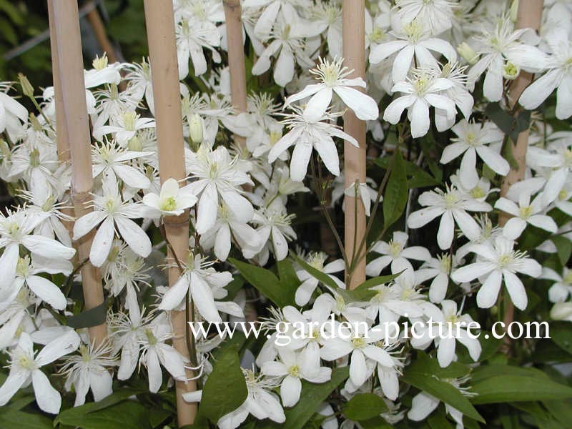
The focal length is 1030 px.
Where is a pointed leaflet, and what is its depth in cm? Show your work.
Position in the image: (439, 387)
Endpoints: (412, 362), (484, 420)
Apparent size = sqrt((484 - 412)**2 + (420 - 362)**2) = 92 px
Actual size ~ 4.6 cm
Distance = focal length * actual size / apparent size = 1030 * 4.6 / 92 = 51.5 cm
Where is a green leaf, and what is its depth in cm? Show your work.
Position in the image: (395, 192)
Endpoints: (386, 229), (400, 151)
Apparent size = sqrt((400 - 386)**2 + (229 - 151)**2) = 79 px
Actual size ~ 3.9 cm
Distance = focal length * actual size / apparent size = 1030 * 3.9 / 79 = 50.8 cm
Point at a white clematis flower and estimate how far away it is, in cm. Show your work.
Position in the image: (338, 87)
Endpoints: (289, 96), (377, 104)
Apparent size = sqrt((377 - 289)**2 + (104 - 96)**2) = 88 px
Actual size ~ 4.0 cm
Distance = focal length * actual size / apparent size = 1030 * 4.0 / 88 = 46.8 cm
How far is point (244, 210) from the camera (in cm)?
47.4
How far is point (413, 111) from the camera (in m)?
0.479
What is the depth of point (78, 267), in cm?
48.7
